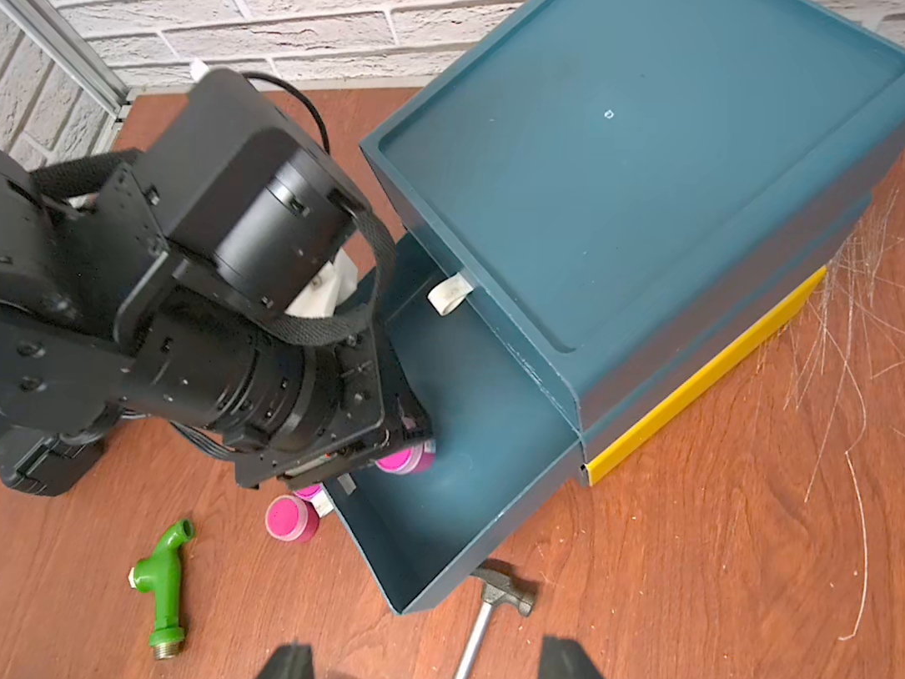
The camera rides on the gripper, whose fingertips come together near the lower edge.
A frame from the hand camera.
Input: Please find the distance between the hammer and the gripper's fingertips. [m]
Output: approx. 0.332 m
